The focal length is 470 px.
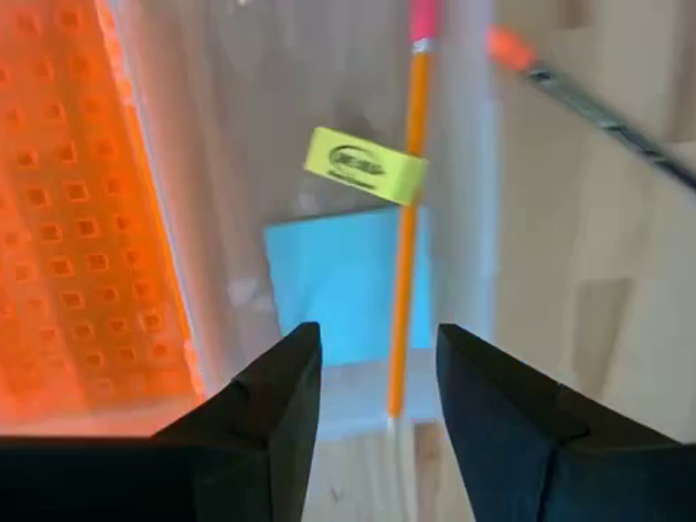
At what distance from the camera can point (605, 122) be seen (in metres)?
0.226

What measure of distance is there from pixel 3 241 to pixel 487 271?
235mm

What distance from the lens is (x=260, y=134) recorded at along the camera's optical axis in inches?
8.30

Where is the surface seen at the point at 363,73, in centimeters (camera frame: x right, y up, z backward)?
(0.7, 8.3, -20.7)

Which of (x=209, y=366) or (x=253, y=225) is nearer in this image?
(x=253, y=225)

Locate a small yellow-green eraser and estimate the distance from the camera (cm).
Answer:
(366, 164), 19.9 cm

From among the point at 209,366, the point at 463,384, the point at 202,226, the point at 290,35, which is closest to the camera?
the point at 463,384

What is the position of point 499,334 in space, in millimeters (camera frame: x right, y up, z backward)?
(84, -40, -259)

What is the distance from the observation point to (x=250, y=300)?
0.236 meters

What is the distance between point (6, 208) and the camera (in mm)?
210

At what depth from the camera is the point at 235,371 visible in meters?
0.248

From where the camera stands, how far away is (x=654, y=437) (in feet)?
0.202

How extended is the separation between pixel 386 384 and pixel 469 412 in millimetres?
163

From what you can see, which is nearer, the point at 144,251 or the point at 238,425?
the point at 238,425

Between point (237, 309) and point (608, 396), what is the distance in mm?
228

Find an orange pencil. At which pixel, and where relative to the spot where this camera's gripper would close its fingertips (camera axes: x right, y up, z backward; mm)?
(406, 247), offset (18, 27, -109)

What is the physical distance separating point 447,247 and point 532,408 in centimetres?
17.4

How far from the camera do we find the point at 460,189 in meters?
0.229

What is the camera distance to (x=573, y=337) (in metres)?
0.266
